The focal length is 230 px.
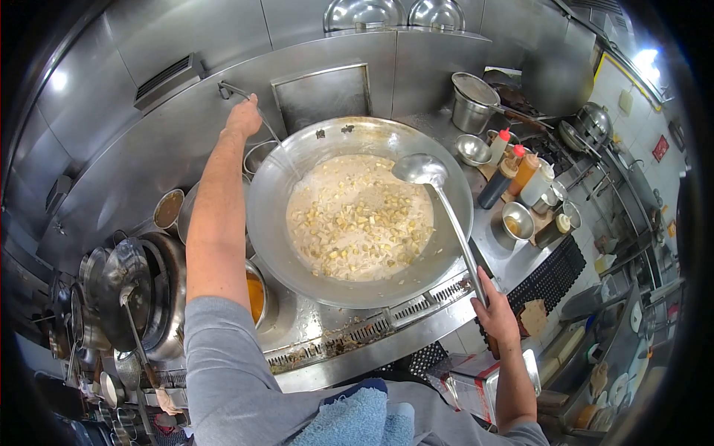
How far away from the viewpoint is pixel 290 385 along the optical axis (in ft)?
1.642

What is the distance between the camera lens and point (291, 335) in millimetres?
631

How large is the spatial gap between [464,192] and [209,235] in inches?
21.23

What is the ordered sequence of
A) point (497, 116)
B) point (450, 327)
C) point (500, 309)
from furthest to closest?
point (497, 116)
point (450, 327)
point (500, 309)

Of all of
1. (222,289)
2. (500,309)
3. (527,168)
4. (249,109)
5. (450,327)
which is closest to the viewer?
(222,289)

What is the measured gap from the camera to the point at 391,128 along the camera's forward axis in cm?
64.2

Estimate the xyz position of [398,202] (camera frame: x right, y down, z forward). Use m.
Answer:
(0.141, -0.063, 0.609)

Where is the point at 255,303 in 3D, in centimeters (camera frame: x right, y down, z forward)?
(-27.6, 23.6, 62.4)

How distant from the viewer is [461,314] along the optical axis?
1.859 ft

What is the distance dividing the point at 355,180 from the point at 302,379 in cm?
58.8

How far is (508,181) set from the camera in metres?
0.604

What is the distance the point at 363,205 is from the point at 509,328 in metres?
0.465

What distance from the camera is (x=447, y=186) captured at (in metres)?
0.569

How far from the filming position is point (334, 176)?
26.15 inches

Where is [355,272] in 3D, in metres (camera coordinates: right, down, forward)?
(0.021, 0.111, 0.530)

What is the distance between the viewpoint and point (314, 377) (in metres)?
0.520

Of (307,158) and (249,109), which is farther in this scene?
(307,158)

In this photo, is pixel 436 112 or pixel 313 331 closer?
pixel 313 331

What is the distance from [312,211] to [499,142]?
76.1 centimetres

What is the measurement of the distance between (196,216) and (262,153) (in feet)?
2.157

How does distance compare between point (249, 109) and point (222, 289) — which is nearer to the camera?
point (222, 289)

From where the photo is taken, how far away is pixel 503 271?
607mm

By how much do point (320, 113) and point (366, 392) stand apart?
0.841 m
